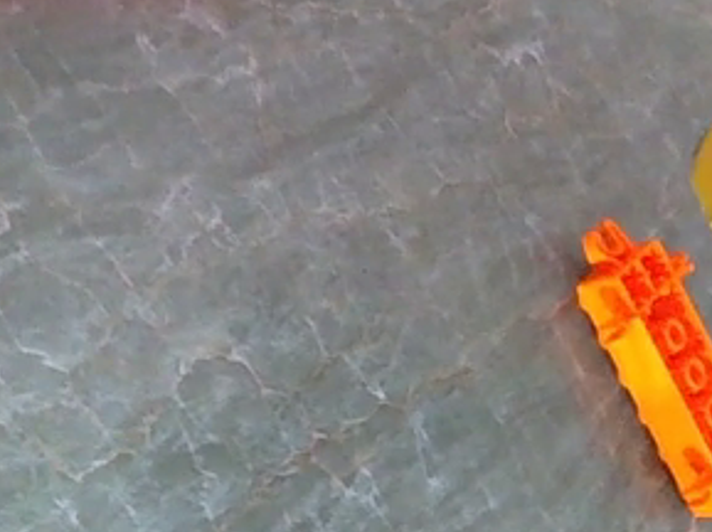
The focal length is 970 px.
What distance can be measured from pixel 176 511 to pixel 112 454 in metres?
0.022

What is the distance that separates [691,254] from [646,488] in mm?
105

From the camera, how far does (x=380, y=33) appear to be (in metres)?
0.327

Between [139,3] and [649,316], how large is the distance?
0.207 metres

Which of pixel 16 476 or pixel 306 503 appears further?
pixel 306 503

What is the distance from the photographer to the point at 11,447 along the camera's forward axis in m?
0.230

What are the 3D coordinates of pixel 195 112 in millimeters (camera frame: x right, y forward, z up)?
(-46, 276, 44)

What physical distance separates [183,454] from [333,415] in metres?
0.048

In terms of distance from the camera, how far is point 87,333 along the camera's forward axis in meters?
0.245

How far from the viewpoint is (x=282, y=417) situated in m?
0.273

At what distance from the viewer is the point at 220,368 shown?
0.264m

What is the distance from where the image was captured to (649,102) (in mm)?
413

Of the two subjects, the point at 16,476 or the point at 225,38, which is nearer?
the point at 16,476

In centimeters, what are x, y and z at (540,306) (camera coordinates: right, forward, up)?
(6.5, 34.3, -1.4)

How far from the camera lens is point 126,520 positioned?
24.2 centimetres

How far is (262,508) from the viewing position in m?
0.264

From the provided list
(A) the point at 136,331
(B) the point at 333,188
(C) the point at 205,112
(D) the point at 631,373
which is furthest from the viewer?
(D) the point at 631,373

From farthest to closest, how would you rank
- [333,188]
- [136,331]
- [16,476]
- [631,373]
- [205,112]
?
1. [631,373]
2. [333,188]
3. [205,112]
4. [136,331]
5. [16,476]

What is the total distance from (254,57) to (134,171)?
57 millimetres

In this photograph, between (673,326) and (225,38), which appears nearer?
(225,38)

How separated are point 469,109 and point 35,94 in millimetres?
156

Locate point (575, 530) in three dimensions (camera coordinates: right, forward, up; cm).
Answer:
(7.3, 32.9, -8.6)

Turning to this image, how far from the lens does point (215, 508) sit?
256mm
